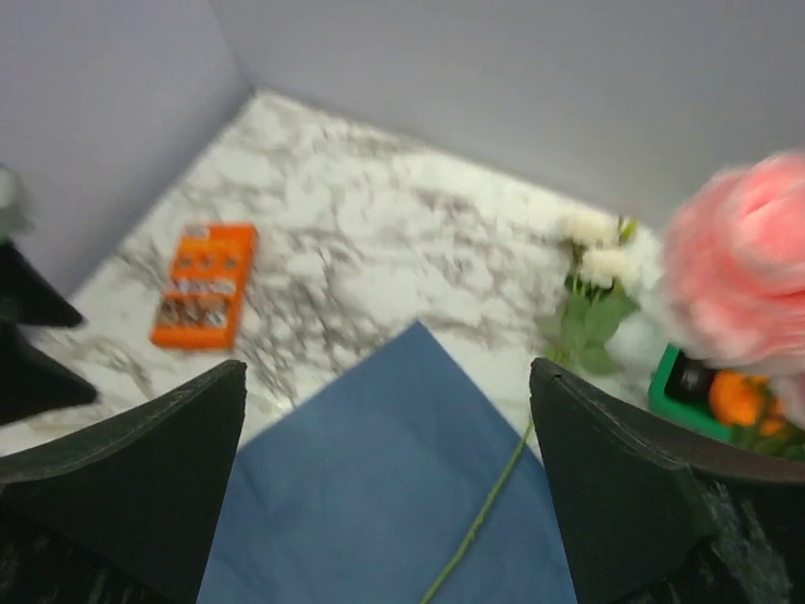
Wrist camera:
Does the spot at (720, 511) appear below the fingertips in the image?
Yes
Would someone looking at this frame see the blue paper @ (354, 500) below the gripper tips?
Yes
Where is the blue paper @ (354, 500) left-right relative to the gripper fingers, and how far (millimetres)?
49 millimetres left
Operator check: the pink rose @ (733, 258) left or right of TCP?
Right
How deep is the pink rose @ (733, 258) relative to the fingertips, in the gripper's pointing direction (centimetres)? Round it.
3 centimetres
